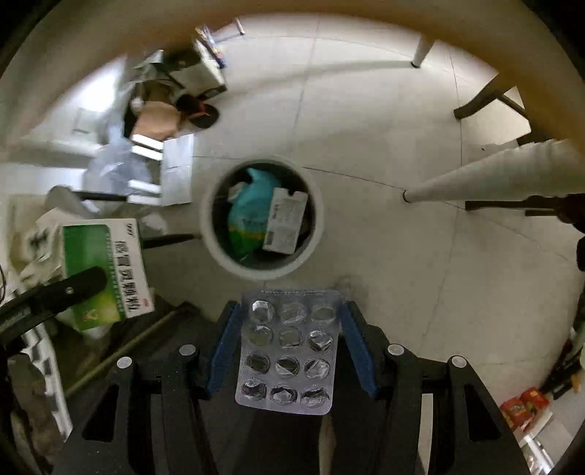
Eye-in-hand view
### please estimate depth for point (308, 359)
12 centimetres.

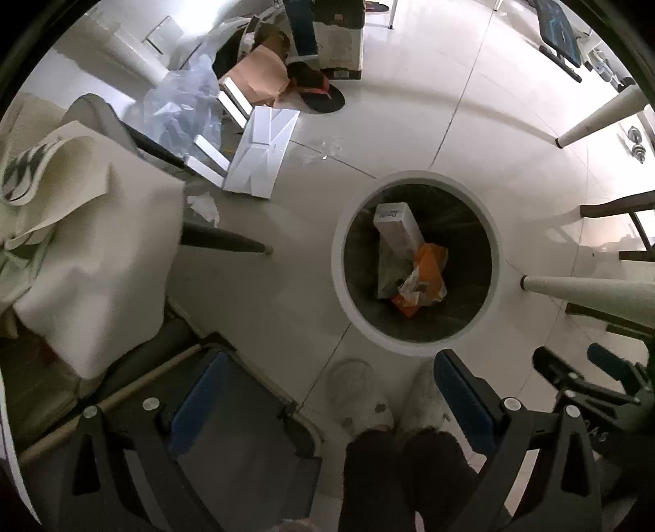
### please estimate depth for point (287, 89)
57 centimetres.

